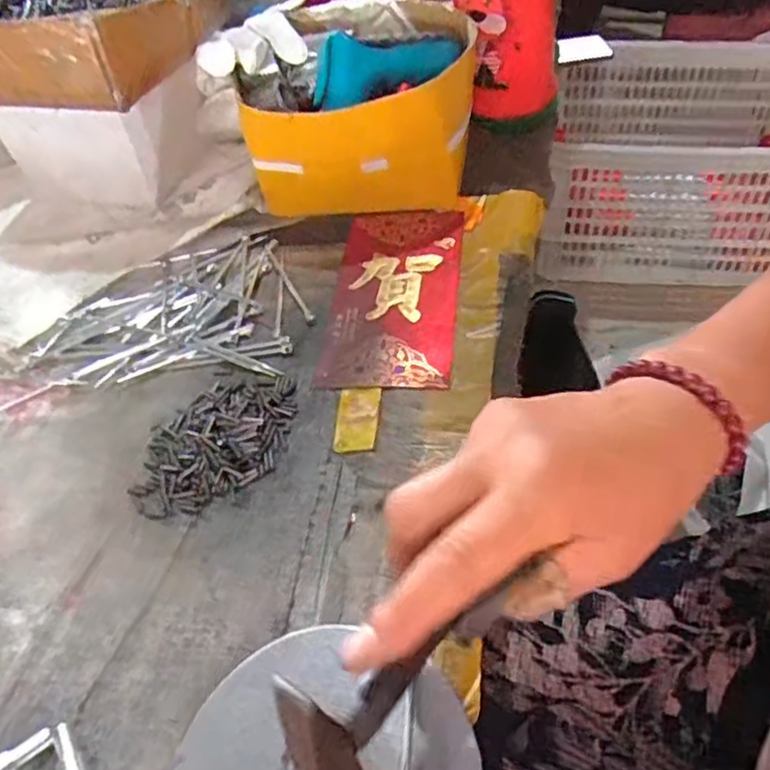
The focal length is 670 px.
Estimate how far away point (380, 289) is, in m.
0.460
